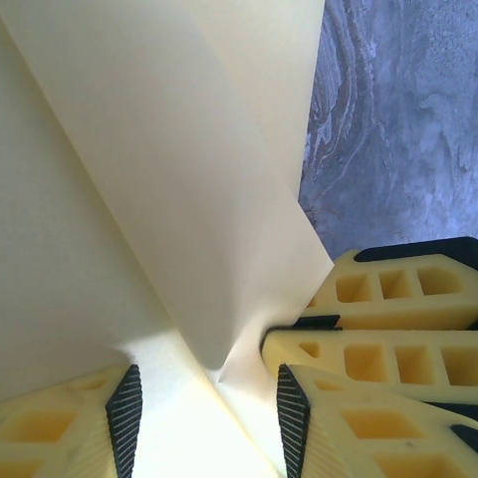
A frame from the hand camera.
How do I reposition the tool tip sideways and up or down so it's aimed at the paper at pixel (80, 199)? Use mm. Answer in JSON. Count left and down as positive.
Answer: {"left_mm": 23, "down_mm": -48}
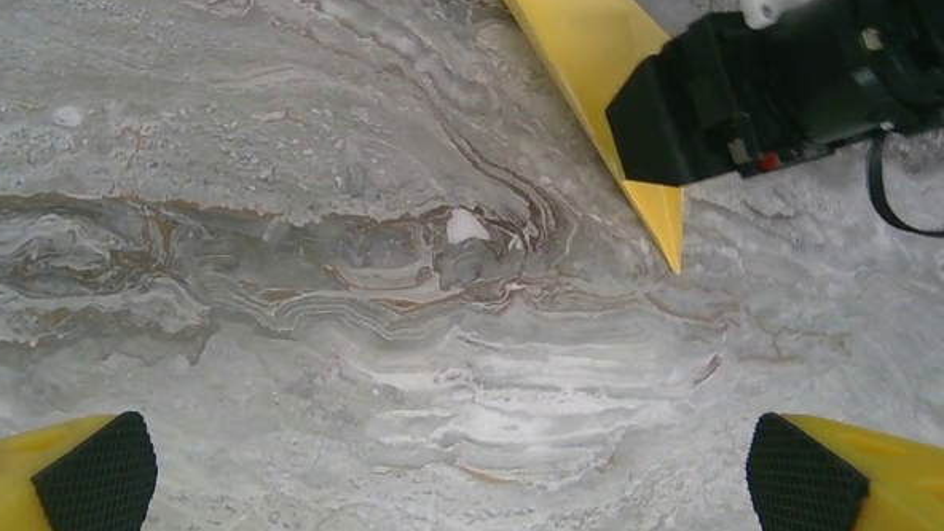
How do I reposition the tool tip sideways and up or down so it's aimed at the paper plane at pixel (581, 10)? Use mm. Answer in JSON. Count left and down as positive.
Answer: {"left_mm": -75, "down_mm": -23}
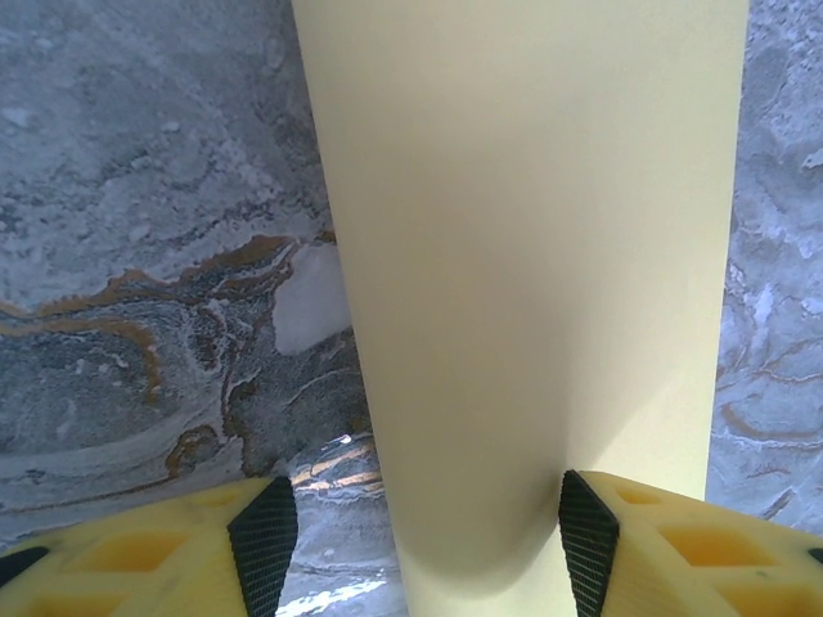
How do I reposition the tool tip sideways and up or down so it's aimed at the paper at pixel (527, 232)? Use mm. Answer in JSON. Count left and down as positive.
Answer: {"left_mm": -18, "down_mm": -45}
